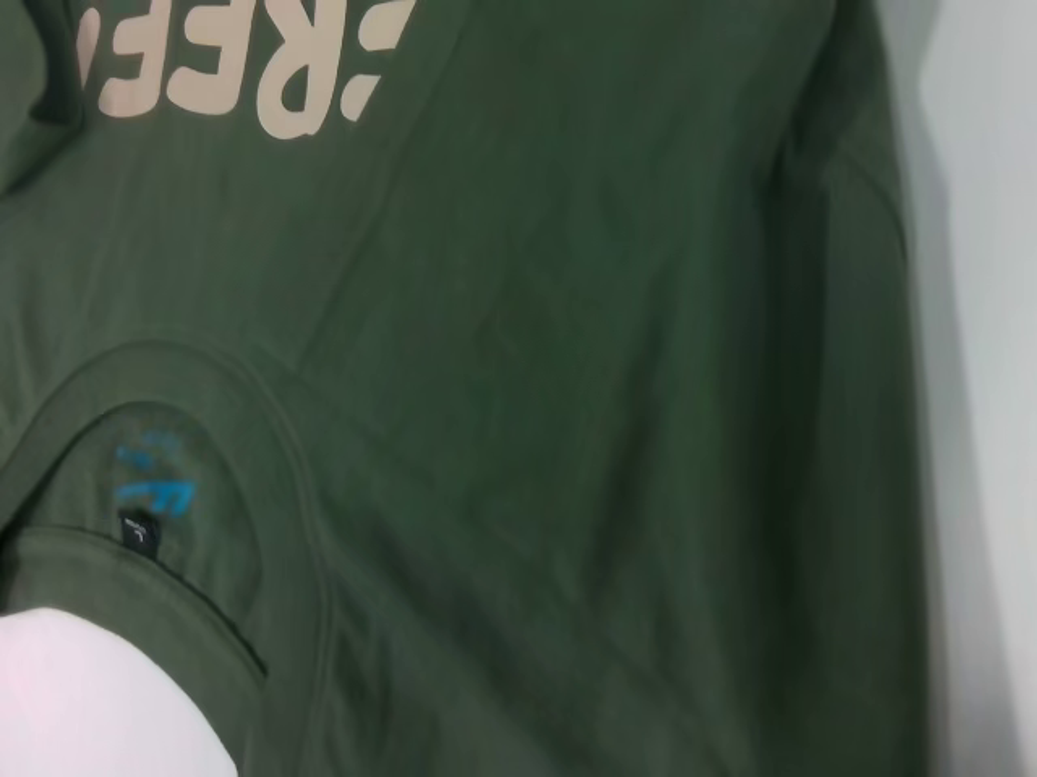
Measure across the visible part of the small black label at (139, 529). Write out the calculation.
Real size ≈ 1.4 cm
Edges: (139, 509), (139, 552)
Size in pixels = 552 - 509 = 43 px
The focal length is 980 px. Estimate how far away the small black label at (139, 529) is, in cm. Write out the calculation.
Distance = focal length * real size / size in pixels = 980 * 1.4 / 43 = 31.9 cm
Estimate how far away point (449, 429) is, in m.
0.251
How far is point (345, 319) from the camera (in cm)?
27.3
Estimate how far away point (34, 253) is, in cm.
35.9
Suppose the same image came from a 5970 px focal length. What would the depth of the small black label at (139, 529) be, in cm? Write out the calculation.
Distance = focal length * real size / size in pixels = 5970 * 1.4 / 43 = 194.4 cm
